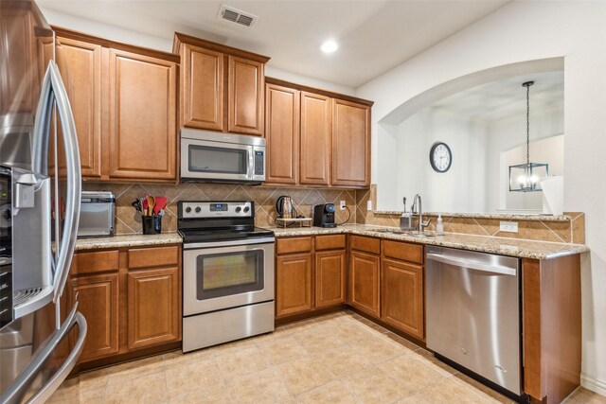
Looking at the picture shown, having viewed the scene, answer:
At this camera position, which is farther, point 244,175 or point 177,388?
point 244,175

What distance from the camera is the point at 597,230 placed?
1831 mm

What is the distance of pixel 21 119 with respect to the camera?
2.52 feet

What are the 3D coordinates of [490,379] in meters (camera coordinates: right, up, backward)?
(1.16, -1.11, -1.81)

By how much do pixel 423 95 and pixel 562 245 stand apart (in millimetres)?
1840

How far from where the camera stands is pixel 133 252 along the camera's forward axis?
6.84 ft

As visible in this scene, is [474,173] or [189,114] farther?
[474,173]

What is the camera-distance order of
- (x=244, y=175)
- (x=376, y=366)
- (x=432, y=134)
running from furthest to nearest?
(x=432, y=134) → (x=244, y=175) → (x=376, y=366)

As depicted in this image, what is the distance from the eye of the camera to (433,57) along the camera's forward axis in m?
2.85

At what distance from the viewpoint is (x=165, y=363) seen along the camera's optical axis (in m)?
2.12

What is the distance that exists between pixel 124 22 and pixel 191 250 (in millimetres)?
2020

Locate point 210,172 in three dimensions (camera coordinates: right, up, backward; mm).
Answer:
(-807, 256, -2549)

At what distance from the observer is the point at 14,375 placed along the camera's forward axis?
28.8 inches

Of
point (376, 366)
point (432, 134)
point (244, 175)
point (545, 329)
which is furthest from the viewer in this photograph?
point (432, 134)

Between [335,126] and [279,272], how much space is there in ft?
5.78

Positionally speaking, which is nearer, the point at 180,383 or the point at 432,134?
the point at 180,383

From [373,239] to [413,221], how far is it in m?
0.54

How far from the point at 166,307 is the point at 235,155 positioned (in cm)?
137

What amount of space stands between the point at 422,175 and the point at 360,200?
1547mm

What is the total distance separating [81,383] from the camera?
1887 millimetres

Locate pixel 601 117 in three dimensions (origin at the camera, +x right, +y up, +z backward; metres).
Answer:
(1.86, 0.52, -1.81)

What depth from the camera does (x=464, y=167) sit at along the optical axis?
5.19 meters

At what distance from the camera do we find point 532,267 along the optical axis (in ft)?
5.33
